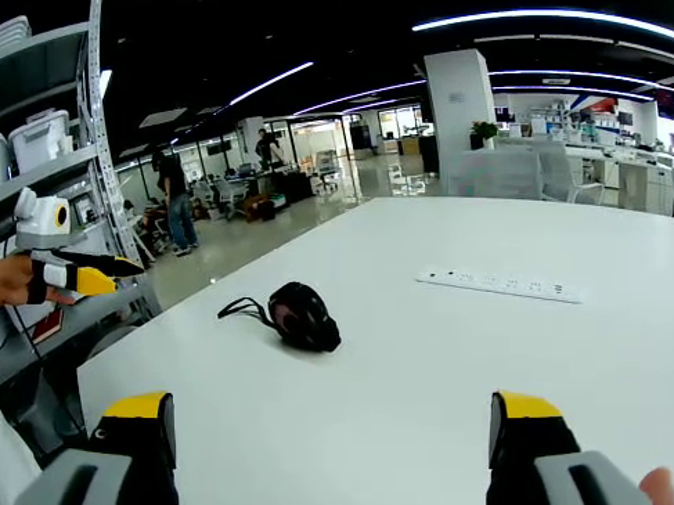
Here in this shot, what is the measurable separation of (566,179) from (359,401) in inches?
92.06

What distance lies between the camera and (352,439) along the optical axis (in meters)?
0.24

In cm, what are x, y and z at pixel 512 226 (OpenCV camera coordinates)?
(44.7, -6.9, 64.6)

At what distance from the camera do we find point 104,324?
5.263ft

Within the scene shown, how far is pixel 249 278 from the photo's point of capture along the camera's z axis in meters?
0.66

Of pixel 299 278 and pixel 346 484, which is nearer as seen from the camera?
pixel 346 484

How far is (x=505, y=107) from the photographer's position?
4.94 meters

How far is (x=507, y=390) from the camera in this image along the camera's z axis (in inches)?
9.64

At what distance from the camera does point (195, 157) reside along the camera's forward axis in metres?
5.57

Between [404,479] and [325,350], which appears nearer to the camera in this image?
[404,479]

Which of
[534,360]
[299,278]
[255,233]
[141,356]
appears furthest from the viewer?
[255,233]

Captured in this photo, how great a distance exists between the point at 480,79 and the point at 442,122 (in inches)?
45.78

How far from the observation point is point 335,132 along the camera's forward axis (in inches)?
214.84

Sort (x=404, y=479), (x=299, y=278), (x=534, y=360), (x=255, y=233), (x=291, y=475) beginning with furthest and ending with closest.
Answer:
(x=255, y=233)
(x=299, y=278)
(x=534, y=360)
(x=291, y=475)
(x=404, y=479)

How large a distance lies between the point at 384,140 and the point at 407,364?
564.5cm

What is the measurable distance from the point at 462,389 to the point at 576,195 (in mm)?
2229

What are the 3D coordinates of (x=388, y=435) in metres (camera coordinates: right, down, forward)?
(0.050, 0.175, 0.238)

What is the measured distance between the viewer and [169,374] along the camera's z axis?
37.2 centimetres

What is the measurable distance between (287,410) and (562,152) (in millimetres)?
2415

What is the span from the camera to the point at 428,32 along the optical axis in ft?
11.32

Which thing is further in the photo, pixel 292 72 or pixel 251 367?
pixel 292 72

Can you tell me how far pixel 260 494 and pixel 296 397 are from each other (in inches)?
5.10

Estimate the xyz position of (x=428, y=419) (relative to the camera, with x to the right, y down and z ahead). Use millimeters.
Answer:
(91, 164, 244)
